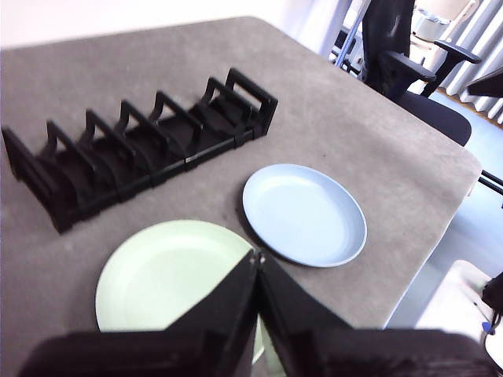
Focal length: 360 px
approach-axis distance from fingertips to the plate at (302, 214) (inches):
15.8
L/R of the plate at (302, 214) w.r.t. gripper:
right
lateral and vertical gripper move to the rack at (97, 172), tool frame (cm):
left: 19.2 / down: 5.9
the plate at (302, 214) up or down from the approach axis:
down
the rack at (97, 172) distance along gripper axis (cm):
29.3
